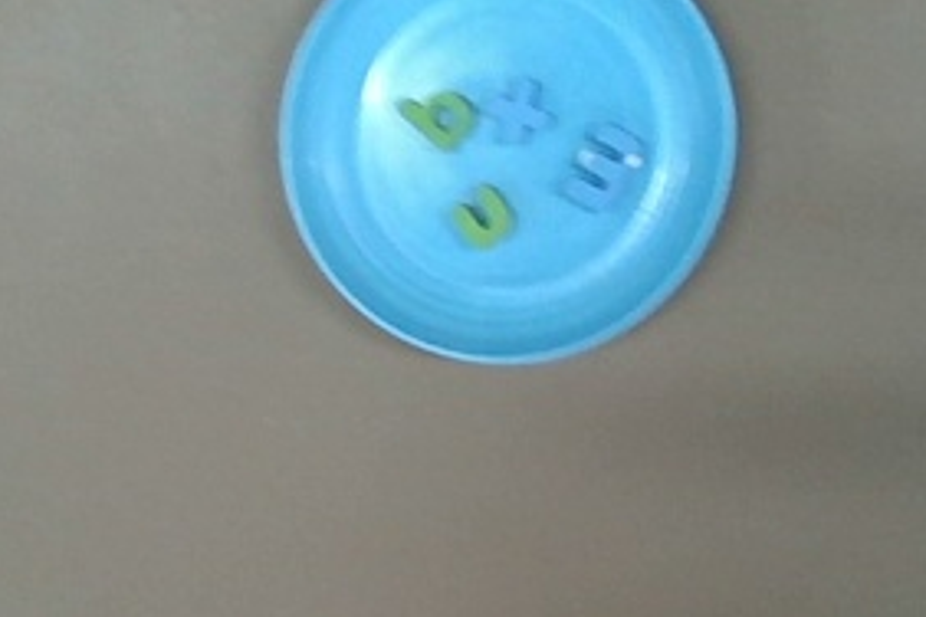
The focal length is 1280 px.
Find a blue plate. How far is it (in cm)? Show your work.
Location: (504, 103)
Endpoints: (280, 136), (733, 136)
Span in the image = 733 - 280 = 453 px
Real span ≈ 20.0 cm
Distance = focal length * real span / span in the image = 1280 * 20.0 / 453 = 56.5 cm
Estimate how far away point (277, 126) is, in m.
0.60
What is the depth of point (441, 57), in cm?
57.9
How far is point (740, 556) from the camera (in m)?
0.61
